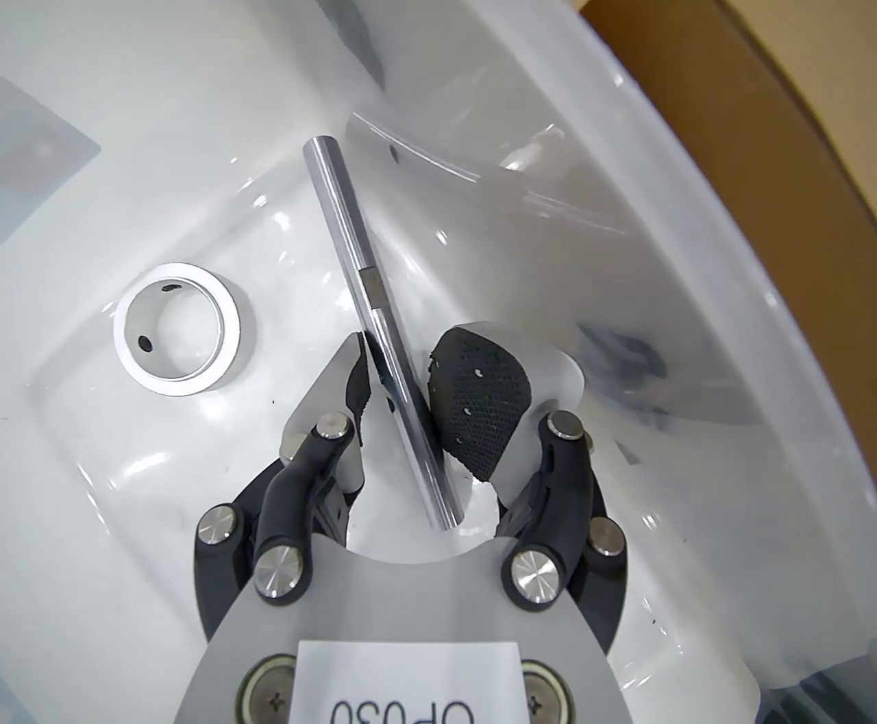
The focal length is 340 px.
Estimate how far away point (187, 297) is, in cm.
12.4
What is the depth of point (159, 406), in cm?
12.7
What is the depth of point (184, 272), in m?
0.121
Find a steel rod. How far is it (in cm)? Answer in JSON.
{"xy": [349, 226], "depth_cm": 10.6}
